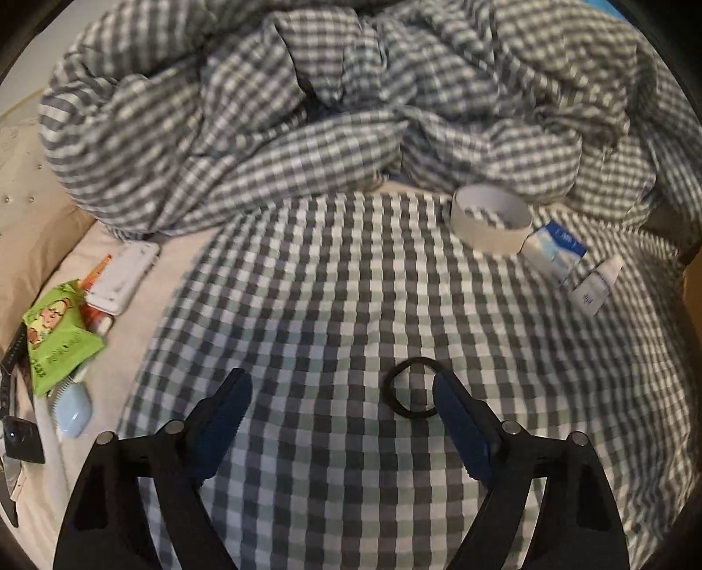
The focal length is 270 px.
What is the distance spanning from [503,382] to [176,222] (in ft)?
1.14

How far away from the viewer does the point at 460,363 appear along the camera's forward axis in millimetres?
158

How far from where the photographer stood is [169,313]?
0.19 meters

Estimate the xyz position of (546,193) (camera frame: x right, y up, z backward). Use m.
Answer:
(0.247, 0.128, -0.236)

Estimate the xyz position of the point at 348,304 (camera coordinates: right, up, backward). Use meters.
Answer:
(0.005, -0.003, -0.202)

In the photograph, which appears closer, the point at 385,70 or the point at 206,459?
the point at 206,459

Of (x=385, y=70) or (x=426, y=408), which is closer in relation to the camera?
(x=426, y=408)

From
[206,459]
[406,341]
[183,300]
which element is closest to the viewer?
[206,459]

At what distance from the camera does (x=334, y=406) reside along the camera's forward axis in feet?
0.49

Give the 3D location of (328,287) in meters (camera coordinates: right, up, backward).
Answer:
(-0.010, 0.010, -0.215)

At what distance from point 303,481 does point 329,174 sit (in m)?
0.26

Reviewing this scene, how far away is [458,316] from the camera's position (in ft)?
0.60

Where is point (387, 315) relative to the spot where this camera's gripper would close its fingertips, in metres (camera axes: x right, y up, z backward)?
(0.033, 0.024, -0.060)

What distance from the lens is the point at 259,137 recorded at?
9.52 inches

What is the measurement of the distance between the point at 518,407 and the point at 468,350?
0.05 meters

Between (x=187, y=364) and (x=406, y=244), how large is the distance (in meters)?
0.20

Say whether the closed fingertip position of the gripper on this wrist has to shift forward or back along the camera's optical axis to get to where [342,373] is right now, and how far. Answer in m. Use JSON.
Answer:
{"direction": "forward", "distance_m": 0.034}

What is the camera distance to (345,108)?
265 millimetres

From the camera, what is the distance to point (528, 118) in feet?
0.69

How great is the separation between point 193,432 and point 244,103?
0.925ft

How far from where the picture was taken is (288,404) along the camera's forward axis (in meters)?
0.15

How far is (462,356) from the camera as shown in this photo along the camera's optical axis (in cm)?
16.1

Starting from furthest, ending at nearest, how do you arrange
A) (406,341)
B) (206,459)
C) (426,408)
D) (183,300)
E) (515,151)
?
(515,151)
(183,300)
(406,341)
(426,408)
(206,459)

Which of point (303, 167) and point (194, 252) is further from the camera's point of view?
point (194, 252)

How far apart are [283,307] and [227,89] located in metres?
0.22

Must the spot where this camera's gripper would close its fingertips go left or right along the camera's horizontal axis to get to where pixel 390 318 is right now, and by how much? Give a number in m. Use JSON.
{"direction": "right", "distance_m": 0.035}

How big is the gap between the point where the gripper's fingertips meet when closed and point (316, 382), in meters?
0.04
